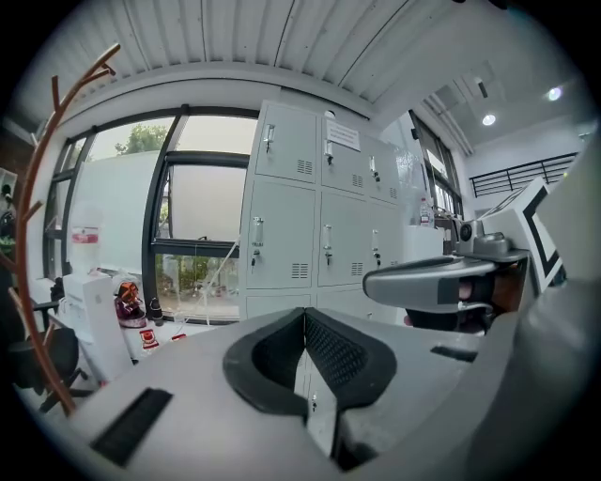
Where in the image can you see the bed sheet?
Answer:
not in this picture
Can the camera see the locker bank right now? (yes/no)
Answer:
yes
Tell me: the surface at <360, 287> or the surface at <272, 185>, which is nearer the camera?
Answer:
the surface at <272, 185>
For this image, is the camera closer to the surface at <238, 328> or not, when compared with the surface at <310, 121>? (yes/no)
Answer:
yes
